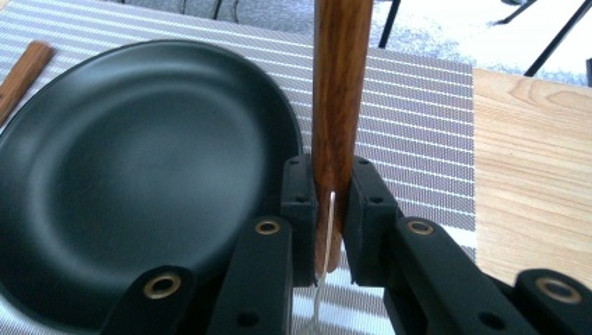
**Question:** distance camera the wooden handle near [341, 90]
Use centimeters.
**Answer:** 7.0

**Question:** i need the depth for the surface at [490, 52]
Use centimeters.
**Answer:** 101.9

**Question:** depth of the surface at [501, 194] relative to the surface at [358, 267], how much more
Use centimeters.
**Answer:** 13.8

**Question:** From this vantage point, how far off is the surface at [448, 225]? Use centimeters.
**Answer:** 21.1

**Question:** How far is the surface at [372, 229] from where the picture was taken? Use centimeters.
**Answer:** 7.7

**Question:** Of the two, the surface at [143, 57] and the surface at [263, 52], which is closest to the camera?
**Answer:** surface at [143, 57]

